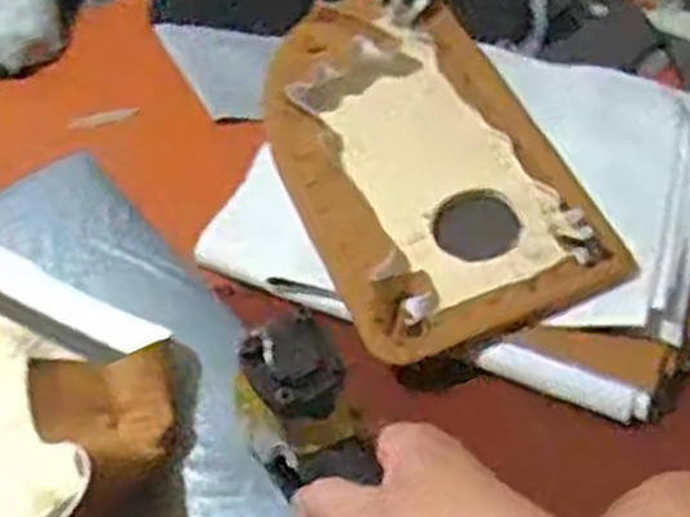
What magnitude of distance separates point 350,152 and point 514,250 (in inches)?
8.53

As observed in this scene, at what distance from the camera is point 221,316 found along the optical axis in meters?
0.672

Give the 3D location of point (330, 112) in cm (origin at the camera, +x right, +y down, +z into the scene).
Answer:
(-1.5, -15.2, 108.1)

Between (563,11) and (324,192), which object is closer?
(324,192)

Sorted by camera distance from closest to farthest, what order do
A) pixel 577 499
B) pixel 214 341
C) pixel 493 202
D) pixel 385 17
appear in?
1. pixel 214 341
2. pixel 577 499
3. pixel 493 202
4. pixel 385 17

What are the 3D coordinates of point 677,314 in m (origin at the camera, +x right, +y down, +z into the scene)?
(0.298, 0.050, 0.910)

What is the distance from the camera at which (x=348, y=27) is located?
1.090 meters

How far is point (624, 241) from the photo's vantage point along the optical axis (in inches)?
36.95

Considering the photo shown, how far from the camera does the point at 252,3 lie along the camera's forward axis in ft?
4.074

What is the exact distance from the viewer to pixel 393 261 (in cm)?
94.3

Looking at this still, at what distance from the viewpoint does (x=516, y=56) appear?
115.3cm

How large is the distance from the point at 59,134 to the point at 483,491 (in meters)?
0.885

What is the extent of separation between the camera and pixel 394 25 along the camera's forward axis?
1129 millimetres

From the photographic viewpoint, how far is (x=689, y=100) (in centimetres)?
106.8

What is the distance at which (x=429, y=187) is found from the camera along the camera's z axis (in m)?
0.996

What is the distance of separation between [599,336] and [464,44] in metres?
0.372

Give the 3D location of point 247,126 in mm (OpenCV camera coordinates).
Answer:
(-112, -152, 1201)

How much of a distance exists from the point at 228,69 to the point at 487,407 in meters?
0.541

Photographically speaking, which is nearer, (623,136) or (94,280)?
(94,280)

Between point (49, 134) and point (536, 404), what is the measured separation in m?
0.659

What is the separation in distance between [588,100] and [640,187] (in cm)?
13.8

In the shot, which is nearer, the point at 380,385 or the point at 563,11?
the point at 380,385

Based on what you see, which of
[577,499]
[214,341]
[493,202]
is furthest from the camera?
[493,202]
